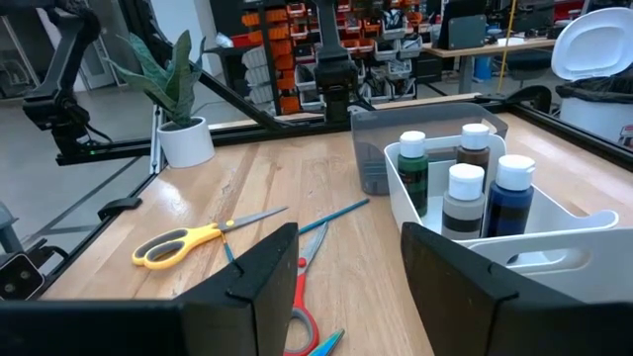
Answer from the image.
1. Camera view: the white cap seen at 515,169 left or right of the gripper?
Right.
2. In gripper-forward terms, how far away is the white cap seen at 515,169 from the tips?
Approximately 15.5 centimetres.
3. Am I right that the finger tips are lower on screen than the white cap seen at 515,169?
Yes.
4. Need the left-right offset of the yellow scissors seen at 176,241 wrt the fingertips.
18.1 centimetres left.
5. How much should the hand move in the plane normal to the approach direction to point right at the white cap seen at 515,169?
15.7 centimetres right, then 3.0 centimetres down.
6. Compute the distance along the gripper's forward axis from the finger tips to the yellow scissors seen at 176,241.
Approximately 24.1 centimetres.
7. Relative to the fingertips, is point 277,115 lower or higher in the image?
Higher.
